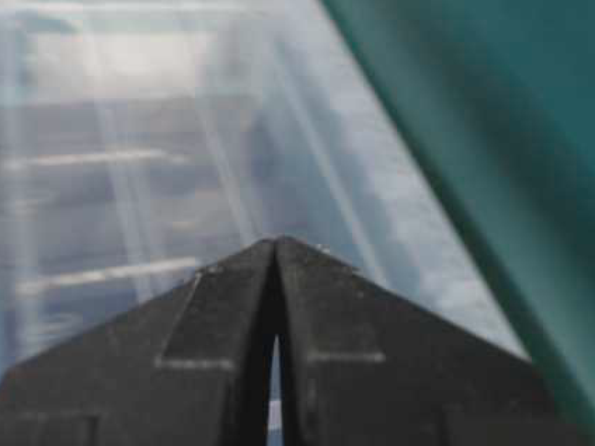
how much further is the spot at pixel (28, 14) than the spot at pixel (359, 244) from the cam
Answer in inches. Number only. 3.1
